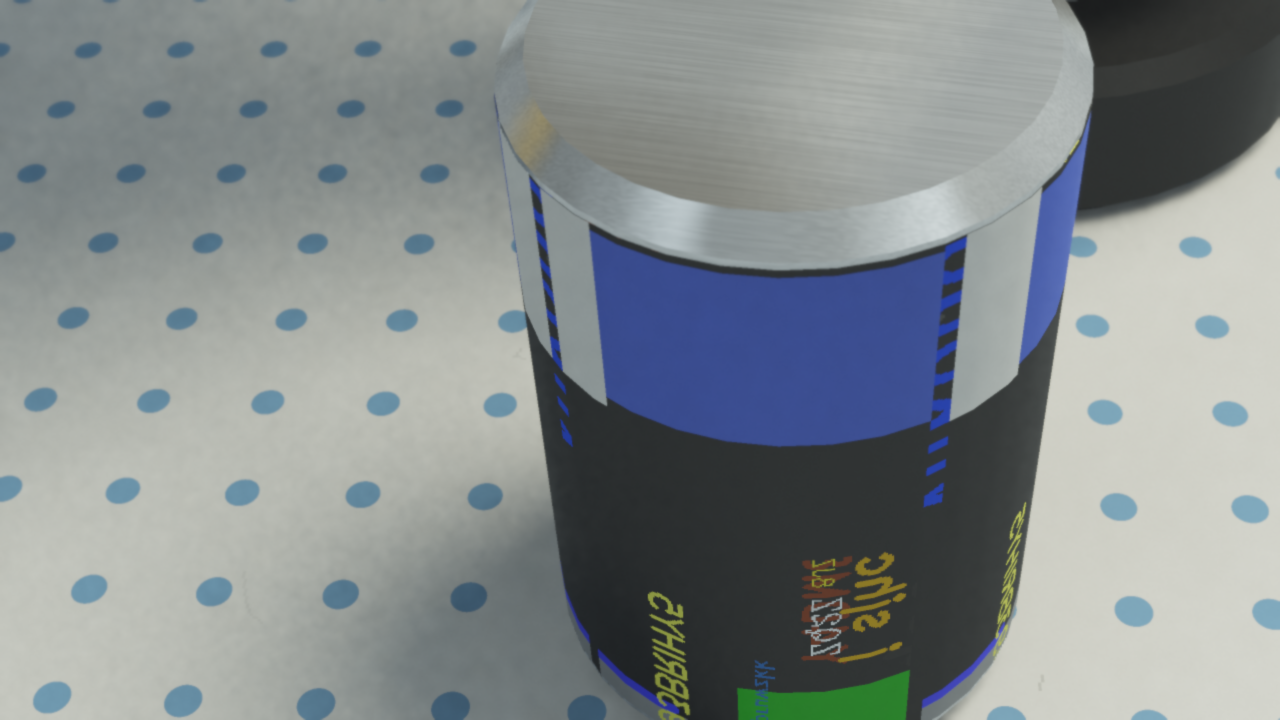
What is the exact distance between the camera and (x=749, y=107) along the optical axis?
0.216 metres

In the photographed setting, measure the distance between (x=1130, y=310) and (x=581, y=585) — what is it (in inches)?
5.07

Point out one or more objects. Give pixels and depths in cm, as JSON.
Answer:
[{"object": "can", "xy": [792, 333], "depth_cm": 21.1}]

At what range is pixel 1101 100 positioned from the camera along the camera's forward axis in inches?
13.35

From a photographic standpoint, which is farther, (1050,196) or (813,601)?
(813,601)

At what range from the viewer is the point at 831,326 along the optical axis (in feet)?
0.688

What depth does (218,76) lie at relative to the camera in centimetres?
41.1

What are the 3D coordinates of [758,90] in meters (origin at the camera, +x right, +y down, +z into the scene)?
(0.014, -0.032, 0.218)

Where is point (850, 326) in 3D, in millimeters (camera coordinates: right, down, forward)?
(24, -4, 210)

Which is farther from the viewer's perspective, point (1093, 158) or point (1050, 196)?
point (1093, 158)

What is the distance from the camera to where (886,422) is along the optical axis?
0.732 ft

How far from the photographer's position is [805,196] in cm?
20.4

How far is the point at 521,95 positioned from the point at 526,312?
36 millimetres

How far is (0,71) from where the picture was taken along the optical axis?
1.367 ft

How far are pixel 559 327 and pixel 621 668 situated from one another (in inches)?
2.73

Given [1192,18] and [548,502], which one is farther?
[1192,18]

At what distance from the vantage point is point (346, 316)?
35.4 centimetres
